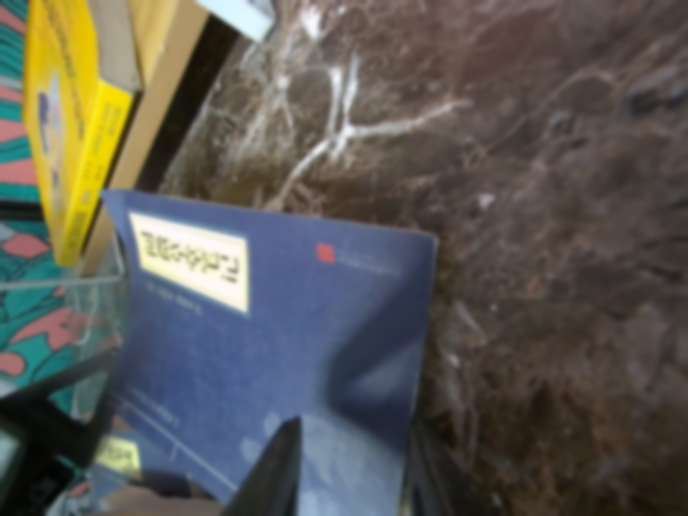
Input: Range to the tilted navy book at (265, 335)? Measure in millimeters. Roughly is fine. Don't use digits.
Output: One hundred twenty-two millimetres.
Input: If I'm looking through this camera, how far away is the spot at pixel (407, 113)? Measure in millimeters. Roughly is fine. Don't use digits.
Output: Ninety-five millimetres.
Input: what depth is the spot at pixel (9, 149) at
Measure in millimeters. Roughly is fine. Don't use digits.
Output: Five hundred ten millimetres.
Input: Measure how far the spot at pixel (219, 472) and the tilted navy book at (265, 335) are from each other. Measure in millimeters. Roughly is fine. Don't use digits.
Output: Seventy-three millimetres.
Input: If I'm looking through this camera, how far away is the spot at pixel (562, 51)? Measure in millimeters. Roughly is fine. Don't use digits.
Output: Sixty-eight millimetres.
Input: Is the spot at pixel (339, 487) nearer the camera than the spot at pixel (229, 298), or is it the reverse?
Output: The spot at pixel (339, 487).
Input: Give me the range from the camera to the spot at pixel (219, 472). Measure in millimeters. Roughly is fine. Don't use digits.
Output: One hundred thirty-eight millimetres.
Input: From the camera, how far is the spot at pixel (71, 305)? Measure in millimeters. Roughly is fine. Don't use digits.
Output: Five hundred thirty-seven millimetres.
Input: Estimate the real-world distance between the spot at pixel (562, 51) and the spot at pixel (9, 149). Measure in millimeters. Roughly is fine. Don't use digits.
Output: Seven hundred sixty-eight millimetres.
